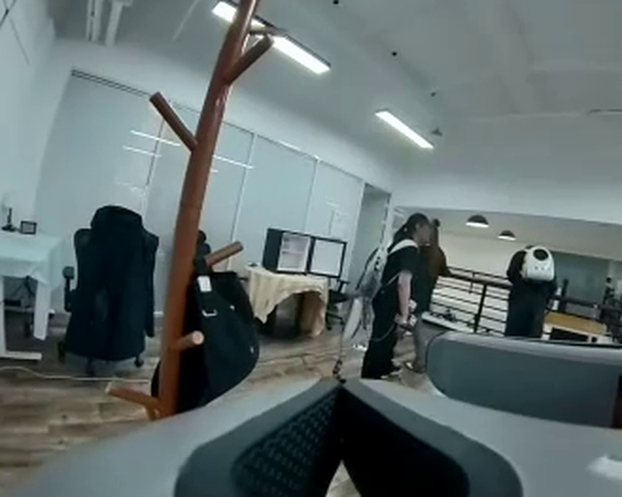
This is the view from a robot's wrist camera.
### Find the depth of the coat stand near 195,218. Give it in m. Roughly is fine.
Roughly 0.36 m

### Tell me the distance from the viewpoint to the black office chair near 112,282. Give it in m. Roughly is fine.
Roughly 1.59 m

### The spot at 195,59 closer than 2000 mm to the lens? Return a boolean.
False

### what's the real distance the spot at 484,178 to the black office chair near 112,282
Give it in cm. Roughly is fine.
Roughly 476 cm

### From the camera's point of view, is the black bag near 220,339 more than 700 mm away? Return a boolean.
False

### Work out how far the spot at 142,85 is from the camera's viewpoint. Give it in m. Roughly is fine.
Roughly 2.41 m

